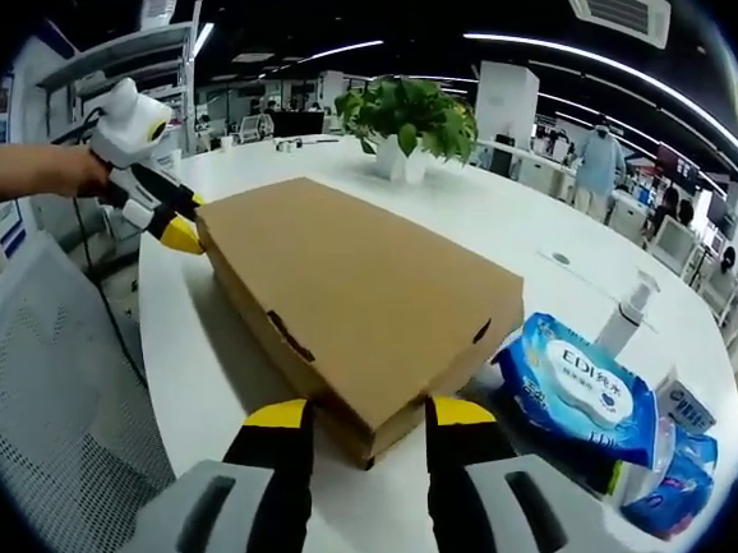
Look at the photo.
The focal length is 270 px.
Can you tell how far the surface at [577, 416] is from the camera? Around 12.6 centimeters
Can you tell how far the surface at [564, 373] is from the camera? Around 16.0 centimeters
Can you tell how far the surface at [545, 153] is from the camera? Around 411.2 centimeters
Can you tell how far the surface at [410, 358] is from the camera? Around 11.1 centimeters
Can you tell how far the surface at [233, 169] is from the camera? Around 79.2 centimeters
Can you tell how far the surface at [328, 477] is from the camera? Around 13.7 centimeters
